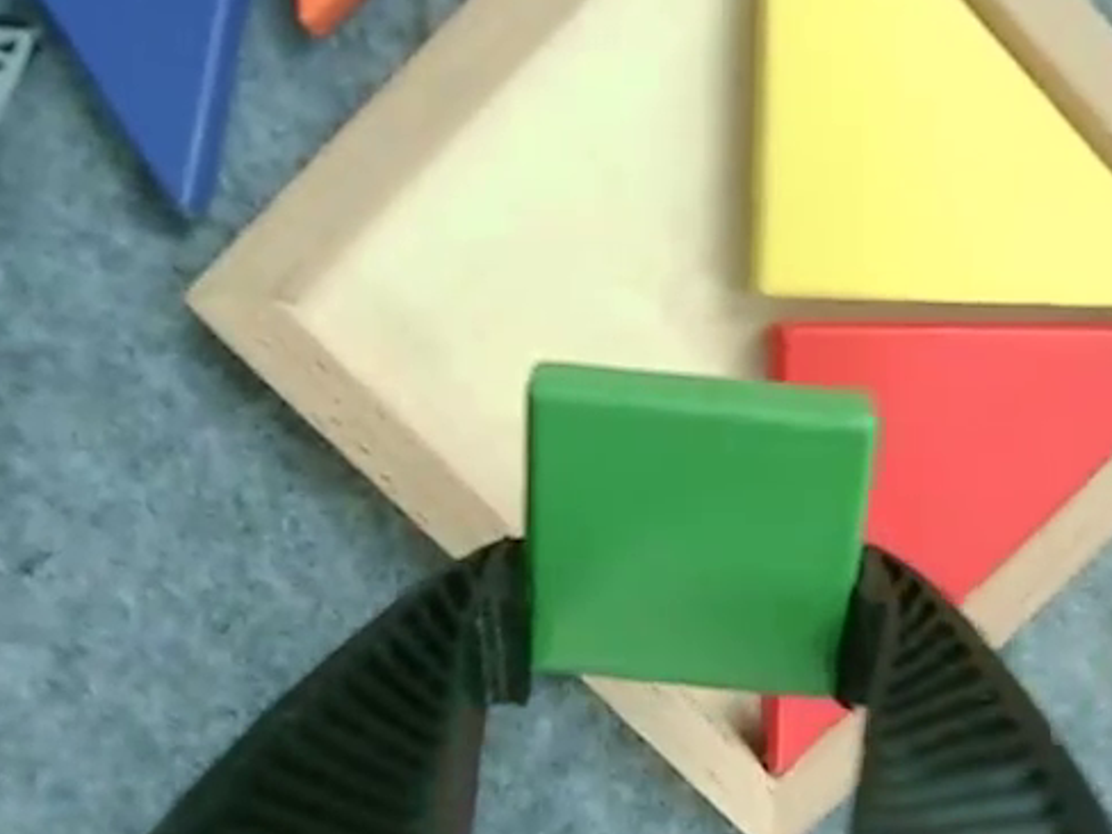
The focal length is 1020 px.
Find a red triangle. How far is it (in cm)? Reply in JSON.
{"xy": [1024, 427], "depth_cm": 15.2}
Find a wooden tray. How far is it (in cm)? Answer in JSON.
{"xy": [342, 393], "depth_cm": 14.5}
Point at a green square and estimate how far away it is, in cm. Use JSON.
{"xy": [698, 520], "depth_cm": 10.9}
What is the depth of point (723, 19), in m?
0.150
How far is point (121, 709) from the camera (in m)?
0.158
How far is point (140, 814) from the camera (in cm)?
16.0
